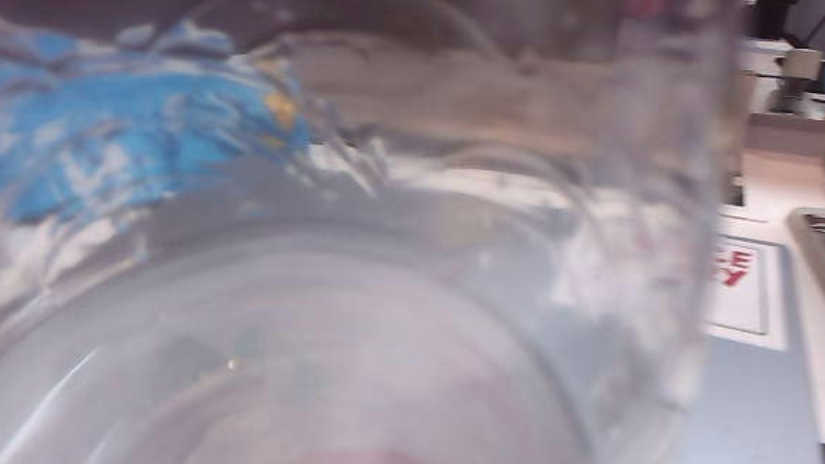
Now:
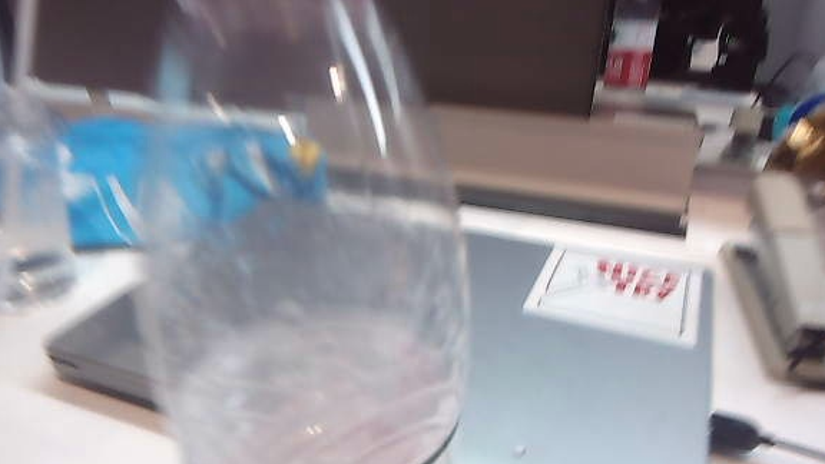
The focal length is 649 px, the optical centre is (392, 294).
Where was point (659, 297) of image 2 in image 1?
[729, 284]
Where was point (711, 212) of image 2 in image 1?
[773, 173]
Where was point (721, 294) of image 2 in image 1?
[801, 276]
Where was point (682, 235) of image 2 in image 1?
[738, 201]
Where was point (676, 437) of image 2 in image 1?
out of view
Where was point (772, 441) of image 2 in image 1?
out of view
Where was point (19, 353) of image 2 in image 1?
out of view
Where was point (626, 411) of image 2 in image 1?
[707, 447]
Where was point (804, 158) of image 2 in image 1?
out of view
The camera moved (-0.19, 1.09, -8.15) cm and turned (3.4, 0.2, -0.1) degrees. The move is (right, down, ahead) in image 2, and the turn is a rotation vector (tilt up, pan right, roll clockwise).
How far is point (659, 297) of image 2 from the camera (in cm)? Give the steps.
In image 1: (729, 284)
Lens distortion: small
Corrected for the turn = (729, 284) rotated by (-3.4, -0.2, 0.1) degrees = (726, 323)
Parallax in x = 726 - 659 = 67 px
Pixels from centre = 726 - 392 = 334 px
Depth = (focal length * move right - pixels from centre * move ahead) / parallax = (649 * (-0.19) - 334 * (-8.15)) / 67 = (-123.31 - (-2722.1)) / 67 = 2598.79 / 67 = 38.8 cm
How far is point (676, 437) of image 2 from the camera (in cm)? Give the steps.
In image 1: out of view, so can't triangulate
Estimated depth ~ 28.3 cm
